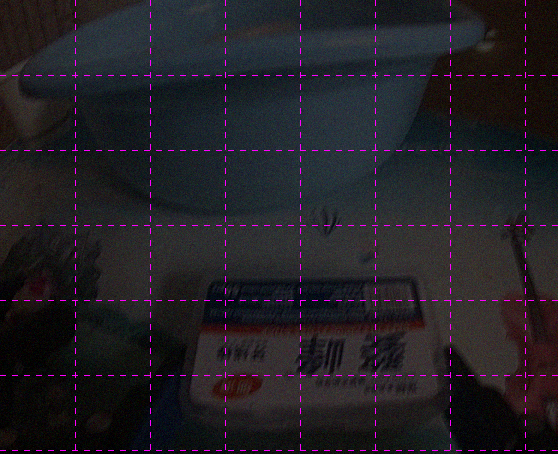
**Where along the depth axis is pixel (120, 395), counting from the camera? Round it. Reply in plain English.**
Around 11 cm.

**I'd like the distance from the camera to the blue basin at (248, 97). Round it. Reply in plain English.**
Approximately 11 cm.

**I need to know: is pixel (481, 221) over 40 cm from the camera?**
No

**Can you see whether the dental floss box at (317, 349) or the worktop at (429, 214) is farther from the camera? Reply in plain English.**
The worktop is farther.

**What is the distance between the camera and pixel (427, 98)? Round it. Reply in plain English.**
The depth is 62 cm.

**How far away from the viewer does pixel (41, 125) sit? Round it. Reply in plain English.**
That's 27 cm.

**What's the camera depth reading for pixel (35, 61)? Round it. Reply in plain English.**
About 14 cm.

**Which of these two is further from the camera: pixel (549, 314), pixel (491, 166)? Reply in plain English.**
Probably pixel (491, 166).

